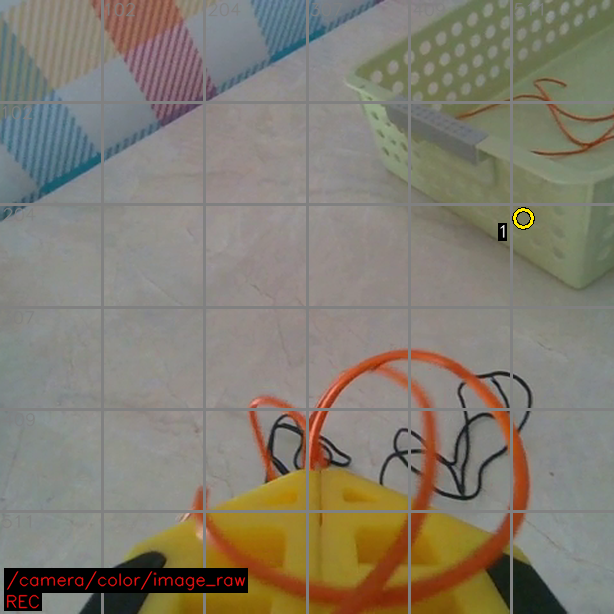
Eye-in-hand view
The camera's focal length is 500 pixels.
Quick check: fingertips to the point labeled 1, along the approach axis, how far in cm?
19.8 cm.
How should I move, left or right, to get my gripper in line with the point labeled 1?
Right.
